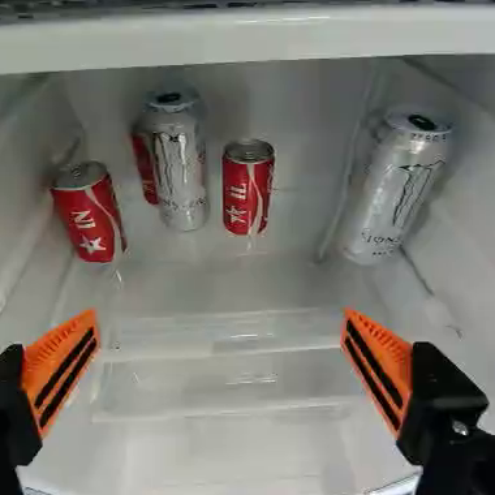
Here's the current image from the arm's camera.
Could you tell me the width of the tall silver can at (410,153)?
about 5.9 centimetres
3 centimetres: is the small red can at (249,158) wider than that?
yes
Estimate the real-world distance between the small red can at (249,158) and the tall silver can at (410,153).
about 14.6 centimetres
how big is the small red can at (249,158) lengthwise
about 10.9 centimetres
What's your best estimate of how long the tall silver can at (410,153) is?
about 15.4 centimetres
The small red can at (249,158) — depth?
about 32.6 centimetres
